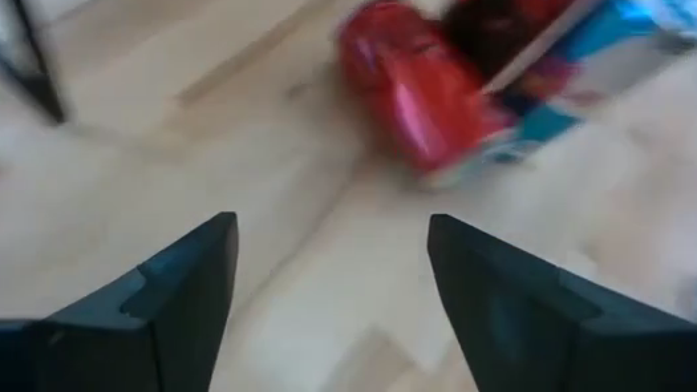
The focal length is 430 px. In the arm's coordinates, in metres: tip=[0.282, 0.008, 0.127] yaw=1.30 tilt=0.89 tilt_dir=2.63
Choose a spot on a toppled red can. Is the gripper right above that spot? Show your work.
Toppled red can: pixel (410, 77)
Going straight down, the gripper lands at: (241, 315)
Error right in the picture ~ 0.085 m
Error up in the picture ~ 0.132 m
Picture right, in the arm's axes = (cos(yaw), sin(yaw)) = (cos(1.30), sin(1.30)) = (0.267, 0.964)
Picture up, in the arm's axes = (-sin(yaw), cos(yaw)) = (-0.964, 0.267)
Move = error right * picture right + error up * picture up = 0.085 * (0.267, 0.964) + 0.132 * (-0.964, 0.267) = (-0.105, 0.117) m
Goal = tip + move = (0.282, 0.008) + (-0.105, 0.117) = (0.177, 0.125) m
Distance to move = sqrt((-0.105)**2 + 0.117**2) = 0.157 m
Lined up (within 0.02 m)? 0.157 >= 0.02, so no
